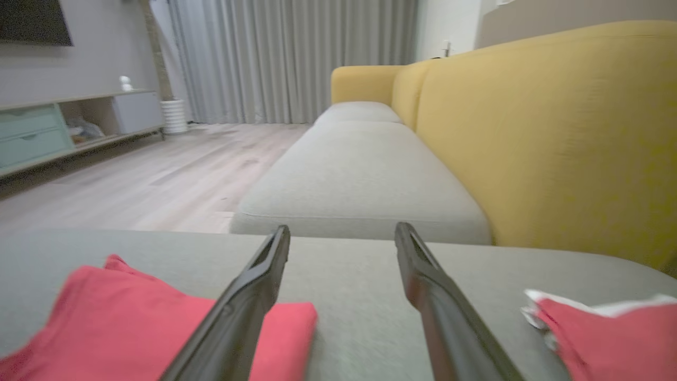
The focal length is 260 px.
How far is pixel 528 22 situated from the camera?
3.049 ft

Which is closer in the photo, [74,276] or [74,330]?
[74,330]

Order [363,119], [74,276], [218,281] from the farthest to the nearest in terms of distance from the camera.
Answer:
[363,119]
[218,281]
[74,276]

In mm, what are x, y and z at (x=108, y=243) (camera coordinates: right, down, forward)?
(-342, 48, 376)

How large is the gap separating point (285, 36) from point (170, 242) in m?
3.416

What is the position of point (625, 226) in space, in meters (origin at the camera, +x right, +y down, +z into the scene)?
(0.470, 0.025, 0.407)

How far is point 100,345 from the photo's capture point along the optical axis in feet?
0.578

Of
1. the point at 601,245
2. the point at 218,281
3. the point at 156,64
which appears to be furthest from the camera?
the point at 156,64

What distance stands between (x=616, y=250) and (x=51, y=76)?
3.120m

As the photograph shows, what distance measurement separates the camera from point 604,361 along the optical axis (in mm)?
156

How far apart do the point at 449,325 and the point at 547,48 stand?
24.56 inches

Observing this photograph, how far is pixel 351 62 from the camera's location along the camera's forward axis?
10.227ft

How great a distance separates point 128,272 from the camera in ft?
0.757

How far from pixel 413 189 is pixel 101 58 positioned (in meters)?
3.051

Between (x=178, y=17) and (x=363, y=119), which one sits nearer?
(x=363, y=119)

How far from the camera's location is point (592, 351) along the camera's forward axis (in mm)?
165

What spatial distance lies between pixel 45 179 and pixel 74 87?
830 mm

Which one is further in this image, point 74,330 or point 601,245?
point 601,245

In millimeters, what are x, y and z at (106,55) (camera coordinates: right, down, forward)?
(-2080, -1394, 2219)

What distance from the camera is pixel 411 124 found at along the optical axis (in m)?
1.490

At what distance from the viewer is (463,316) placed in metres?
0.066

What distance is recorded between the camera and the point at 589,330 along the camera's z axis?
183 millimetres

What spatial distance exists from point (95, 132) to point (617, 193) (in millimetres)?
2982
